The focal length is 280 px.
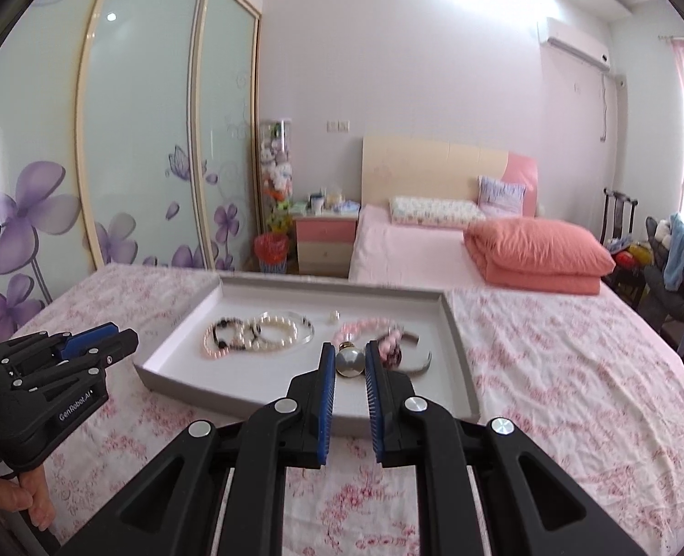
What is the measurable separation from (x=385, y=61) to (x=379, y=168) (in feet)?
3.009

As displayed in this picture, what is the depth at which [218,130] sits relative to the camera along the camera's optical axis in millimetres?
1530

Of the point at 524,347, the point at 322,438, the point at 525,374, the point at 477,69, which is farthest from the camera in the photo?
the point at 477,69

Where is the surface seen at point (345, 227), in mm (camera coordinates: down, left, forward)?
(-352, -25, 1962)

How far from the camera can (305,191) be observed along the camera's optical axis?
2245 millimetres

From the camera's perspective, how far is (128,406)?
207 millimetres

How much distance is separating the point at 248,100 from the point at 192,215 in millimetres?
1122

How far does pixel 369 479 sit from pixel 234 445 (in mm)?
154

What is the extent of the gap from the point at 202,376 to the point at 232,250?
5.969 ft

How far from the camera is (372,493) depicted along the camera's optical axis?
6.28 inches

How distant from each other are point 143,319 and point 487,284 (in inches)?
46.32

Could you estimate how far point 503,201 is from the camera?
72.63 inches

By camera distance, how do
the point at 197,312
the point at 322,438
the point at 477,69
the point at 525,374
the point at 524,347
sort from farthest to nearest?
the point at 477,69, the point at 197,312, the point at 524,347, the point at 525,374, the point at 322,438

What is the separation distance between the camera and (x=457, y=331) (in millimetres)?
283

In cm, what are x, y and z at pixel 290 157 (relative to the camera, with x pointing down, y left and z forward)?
(-98.2, 42.3, 213.9)

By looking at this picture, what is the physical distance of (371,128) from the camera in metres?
1.972

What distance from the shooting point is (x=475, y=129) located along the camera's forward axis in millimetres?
1846

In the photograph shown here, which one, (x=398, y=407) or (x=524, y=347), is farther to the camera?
(x=524, y=347)

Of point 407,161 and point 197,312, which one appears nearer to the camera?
point 197,312

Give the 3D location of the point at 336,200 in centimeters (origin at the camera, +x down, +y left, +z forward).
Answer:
(-58.3, 4.0, 209.2)

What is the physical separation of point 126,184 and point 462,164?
7.116 ft

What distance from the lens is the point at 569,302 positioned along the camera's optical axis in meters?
0.384

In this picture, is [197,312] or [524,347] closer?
[524,347]
